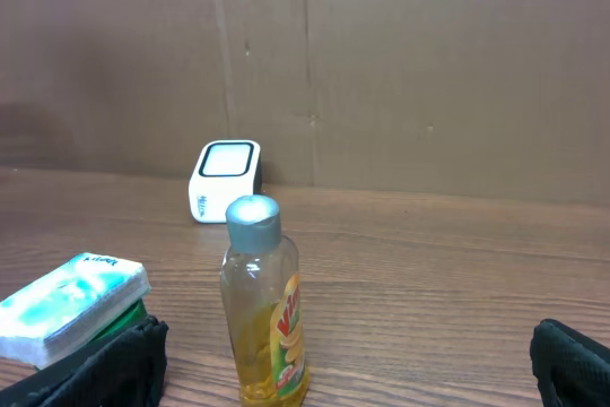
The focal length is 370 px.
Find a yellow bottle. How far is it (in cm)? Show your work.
Position in the image: (259, 276)
Endpoints: (224, 305), (300, 298)
Span in pixels = √((300 - 224)² + (305 - 298)²) = 76 px
True span ≈ 4.6 cm
Depth = focal length · true span / span in pixels = 370 · 4.6 / 76 = 22.4 cm
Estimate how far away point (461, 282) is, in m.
0.407
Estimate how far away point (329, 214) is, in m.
0.555
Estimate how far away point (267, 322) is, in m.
0.223
